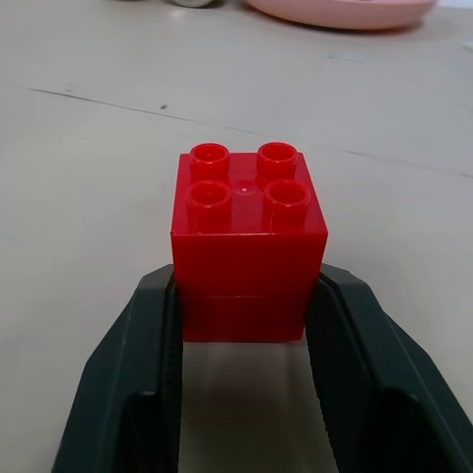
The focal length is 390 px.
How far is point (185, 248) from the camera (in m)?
0.078
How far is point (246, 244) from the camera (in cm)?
7.6
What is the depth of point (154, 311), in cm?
7.0
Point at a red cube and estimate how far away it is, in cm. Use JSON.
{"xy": [250, 234], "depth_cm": 7.5}
